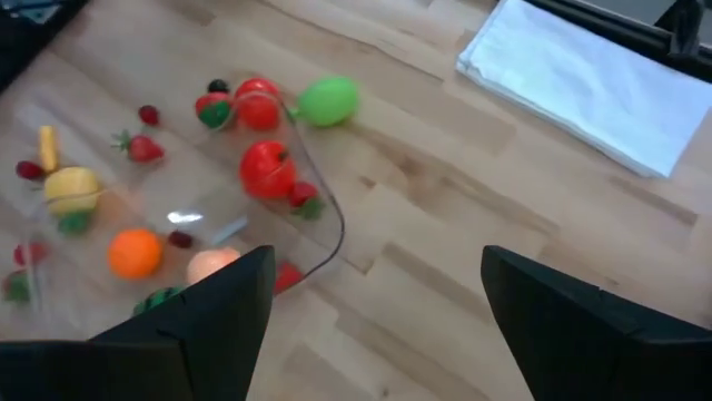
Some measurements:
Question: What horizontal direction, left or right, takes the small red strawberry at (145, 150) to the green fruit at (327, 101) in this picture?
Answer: right

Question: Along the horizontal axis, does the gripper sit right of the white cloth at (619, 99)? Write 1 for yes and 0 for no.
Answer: 0

